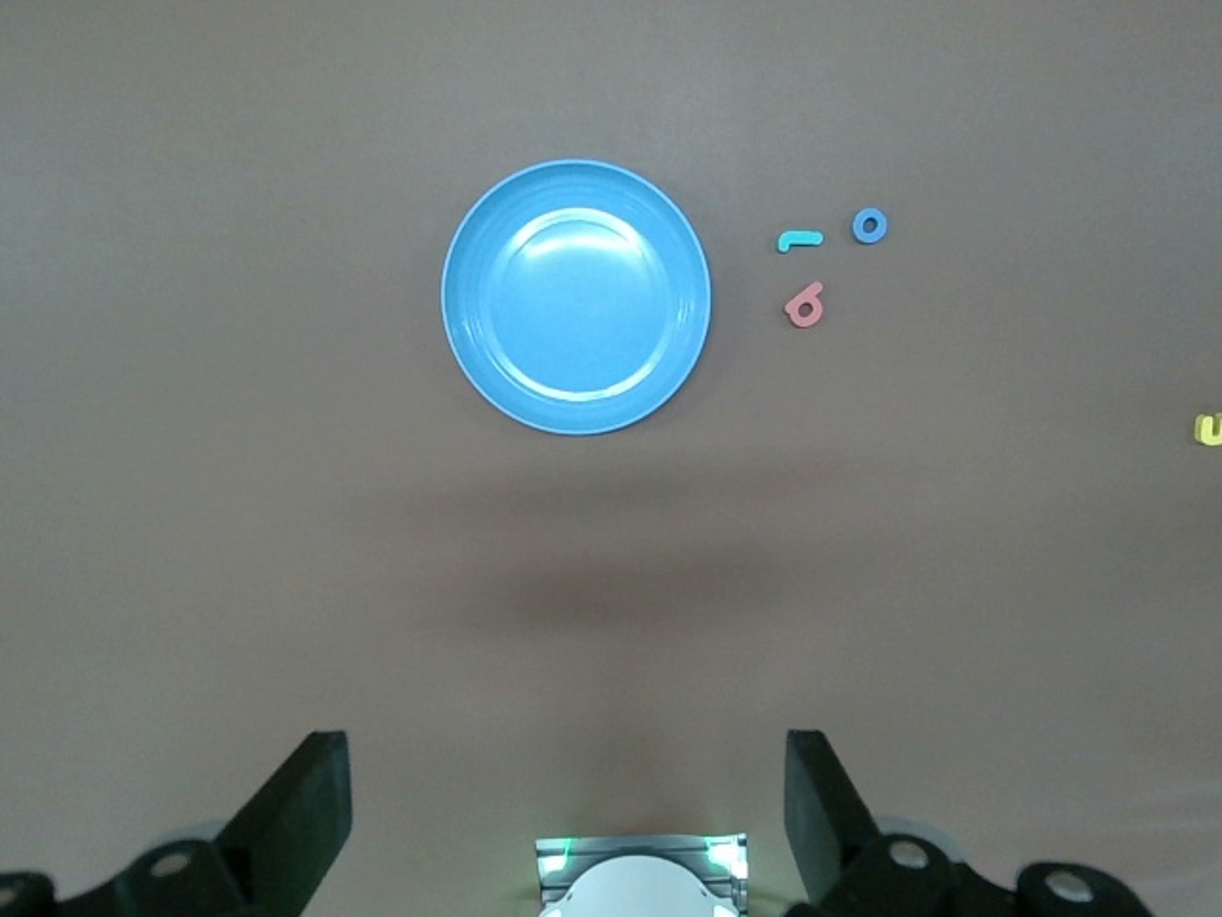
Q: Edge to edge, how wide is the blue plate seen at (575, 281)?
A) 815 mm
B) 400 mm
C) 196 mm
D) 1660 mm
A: C)
